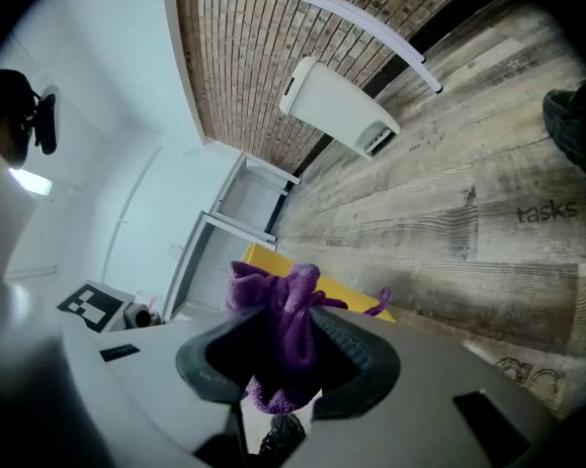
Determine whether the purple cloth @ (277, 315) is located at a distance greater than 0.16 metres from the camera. no
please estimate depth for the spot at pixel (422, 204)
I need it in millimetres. 276 millimetres
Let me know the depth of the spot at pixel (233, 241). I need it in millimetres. 1918 millimetres
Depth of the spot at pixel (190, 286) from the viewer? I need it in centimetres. 170.5 centimetres
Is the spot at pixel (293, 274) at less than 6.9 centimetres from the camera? no
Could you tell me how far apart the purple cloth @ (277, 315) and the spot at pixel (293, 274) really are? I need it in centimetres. 3.1 centimetres
